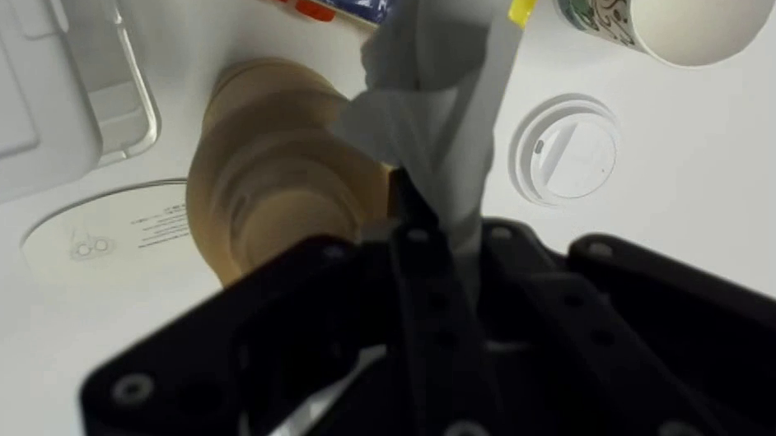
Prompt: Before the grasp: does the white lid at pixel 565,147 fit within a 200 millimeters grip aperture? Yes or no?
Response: yes

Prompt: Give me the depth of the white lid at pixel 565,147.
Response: The camera is 17.8 inches from the white lid at pixel 565,147.

